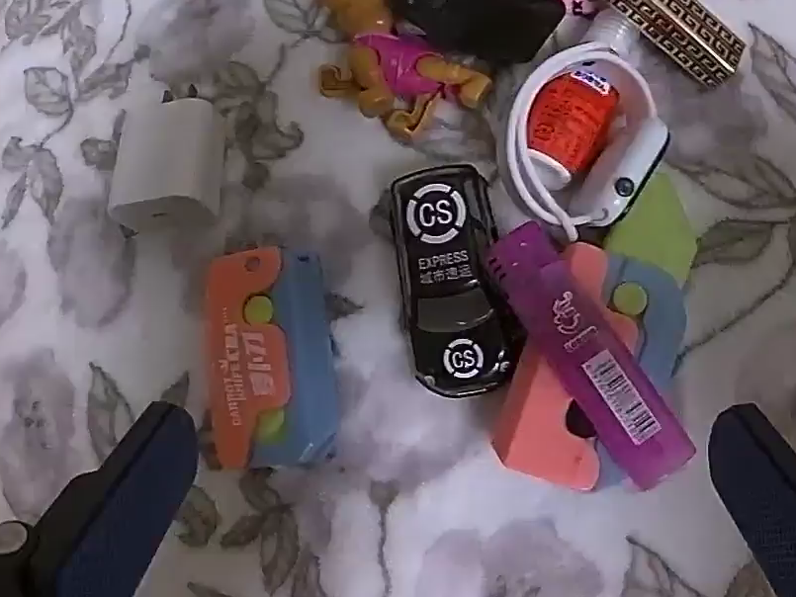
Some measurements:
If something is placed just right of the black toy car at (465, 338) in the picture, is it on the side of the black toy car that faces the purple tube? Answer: yes
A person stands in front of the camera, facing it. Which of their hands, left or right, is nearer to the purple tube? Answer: left
